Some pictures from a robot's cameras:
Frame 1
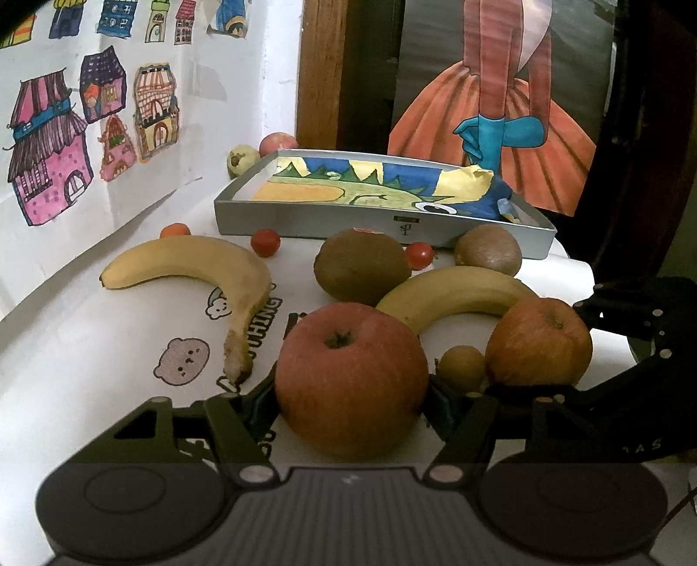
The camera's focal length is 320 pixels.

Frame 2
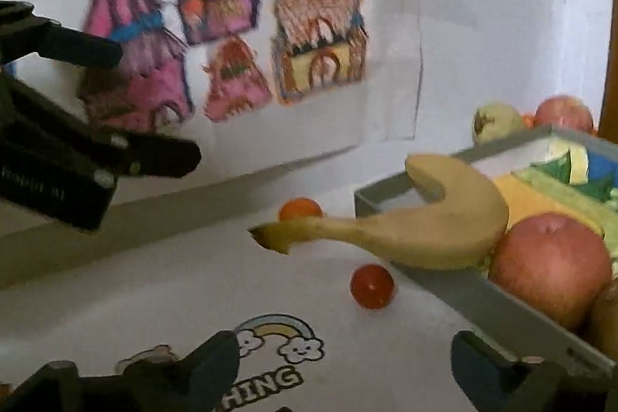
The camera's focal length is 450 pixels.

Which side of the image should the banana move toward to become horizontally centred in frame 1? right
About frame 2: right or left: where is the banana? right
